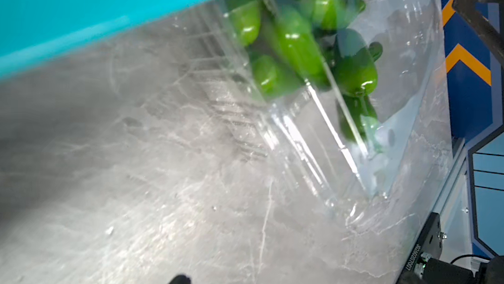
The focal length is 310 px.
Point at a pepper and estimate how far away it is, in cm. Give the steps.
Position in the image: (356, 75)
Opposite edges: (333, 60), (375, 66)
Size in pixels = √((375 - 333)² + (66 - 60)²) = 42 px
Real size ≈ 2.4 cm
Depth = focal length · real size / size in pixels = 310 · 2.4 / 42 = 17.7 cm
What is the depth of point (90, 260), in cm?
12.5
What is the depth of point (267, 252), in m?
0.20
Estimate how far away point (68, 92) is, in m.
0.12
